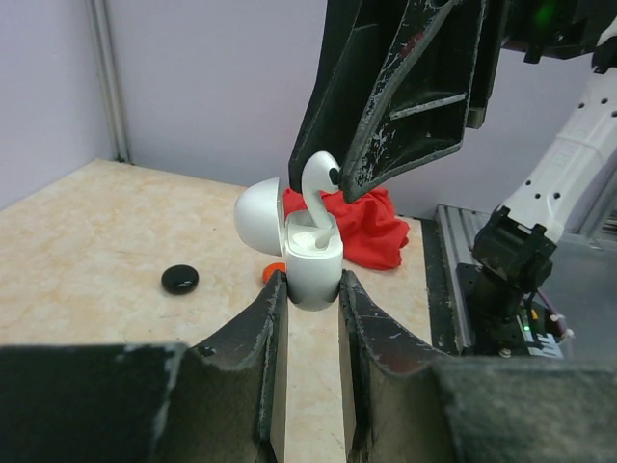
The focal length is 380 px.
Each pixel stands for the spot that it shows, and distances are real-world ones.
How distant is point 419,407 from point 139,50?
884 mm

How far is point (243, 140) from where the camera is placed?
0.807m

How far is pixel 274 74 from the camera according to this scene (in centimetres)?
72.6

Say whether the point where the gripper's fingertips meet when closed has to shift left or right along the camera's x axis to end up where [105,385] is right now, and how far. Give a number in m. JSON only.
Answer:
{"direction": "left", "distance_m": 0.019}

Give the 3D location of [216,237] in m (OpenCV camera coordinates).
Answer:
(-0.160, 0.009, 0.622)

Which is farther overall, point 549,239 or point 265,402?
point 549,239

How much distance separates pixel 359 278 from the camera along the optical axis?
57.4 centimetres

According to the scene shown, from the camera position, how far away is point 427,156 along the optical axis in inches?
6.36

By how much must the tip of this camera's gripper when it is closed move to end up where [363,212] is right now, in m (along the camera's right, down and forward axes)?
(0.080, -0.050, 0.453)

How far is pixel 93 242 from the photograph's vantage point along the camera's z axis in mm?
573

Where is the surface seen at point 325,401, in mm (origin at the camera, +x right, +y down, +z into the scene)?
(13, 179, 397)

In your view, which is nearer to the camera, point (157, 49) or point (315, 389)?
point (315, 389)

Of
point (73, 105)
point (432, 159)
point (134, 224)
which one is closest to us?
point (432, 159)

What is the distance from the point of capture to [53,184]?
0.704 m

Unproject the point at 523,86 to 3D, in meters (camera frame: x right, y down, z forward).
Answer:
(0.371, -0.258, 0.661)

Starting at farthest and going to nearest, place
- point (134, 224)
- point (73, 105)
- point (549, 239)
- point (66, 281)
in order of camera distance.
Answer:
point (73, 105) > point (134, 224) > point (66, 281) > point (549, 239)

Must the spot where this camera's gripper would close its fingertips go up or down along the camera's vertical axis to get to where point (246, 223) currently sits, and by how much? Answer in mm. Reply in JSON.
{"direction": "up", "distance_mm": 22}

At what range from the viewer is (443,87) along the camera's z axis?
0.540ft

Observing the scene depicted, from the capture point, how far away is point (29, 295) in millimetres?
471

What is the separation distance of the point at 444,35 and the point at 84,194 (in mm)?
714

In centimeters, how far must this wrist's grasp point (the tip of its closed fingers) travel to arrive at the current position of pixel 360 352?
6.1

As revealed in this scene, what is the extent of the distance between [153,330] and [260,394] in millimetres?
424

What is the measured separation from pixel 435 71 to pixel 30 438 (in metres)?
0.176

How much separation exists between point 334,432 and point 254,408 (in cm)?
34.7

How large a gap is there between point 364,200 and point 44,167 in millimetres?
589

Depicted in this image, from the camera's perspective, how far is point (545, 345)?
0.491 m

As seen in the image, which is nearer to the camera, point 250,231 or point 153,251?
point 250,231
